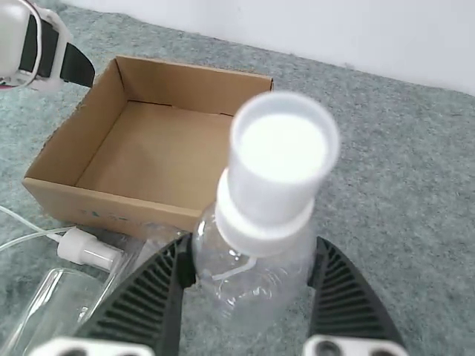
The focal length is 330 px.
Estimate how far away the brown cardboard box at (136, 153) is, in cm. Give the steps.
True size ~ 15.3 cm
Endpoints: (99, 226), (183, 64)
Apparent size = sqrt((183 - 99)**2 + (226 - 64)**2) = 182 px
Depth = focal length * true size / apparent size = 330 * 15.3 / 182 = 27.7 cm
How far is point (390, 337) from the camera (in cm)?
7.9
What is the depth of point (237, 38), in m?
0.40
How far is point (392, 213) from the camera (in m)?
0.27
